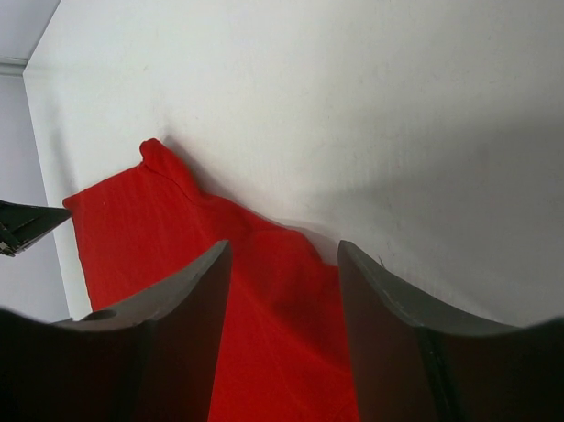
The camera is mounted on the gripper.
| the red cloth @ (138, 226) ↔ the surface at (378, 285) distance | 0.328m |
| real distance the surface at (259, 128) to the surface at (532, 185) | 0.142m |
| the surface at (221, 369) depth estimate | 0.289m |
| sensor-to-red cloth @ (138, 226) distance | 0.375m |
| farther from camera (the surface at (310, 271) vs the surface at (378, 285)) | the surface at (310, 271) |
